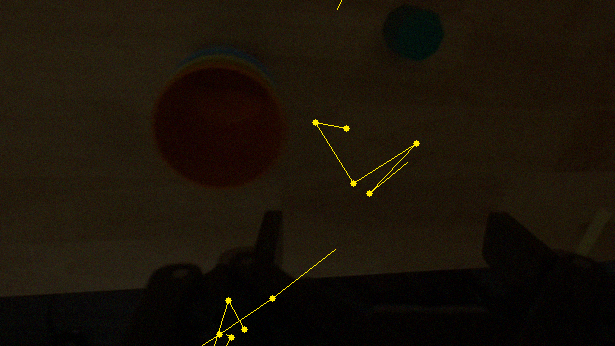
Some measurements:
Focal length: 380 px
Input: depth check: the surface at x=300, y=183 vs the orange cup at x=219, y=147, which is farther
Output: surface at x=300, y=183
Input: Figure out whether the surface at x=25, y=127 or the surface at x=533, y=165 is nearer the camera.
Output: surface at x=25, y=127
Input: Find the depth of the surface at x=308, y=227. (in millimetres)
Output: 418
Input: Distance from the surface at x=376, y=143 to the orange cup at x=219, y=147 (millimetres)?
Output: 161
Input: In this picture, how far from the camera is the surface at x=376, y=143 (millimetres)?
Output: 379
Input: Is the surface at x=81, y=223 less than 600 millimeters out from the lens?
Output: Yes
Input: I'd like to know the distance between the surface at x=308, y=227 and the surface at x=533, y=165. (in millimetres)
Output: 264
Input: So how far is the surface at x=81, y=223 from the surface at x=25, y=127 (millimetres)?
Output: 105
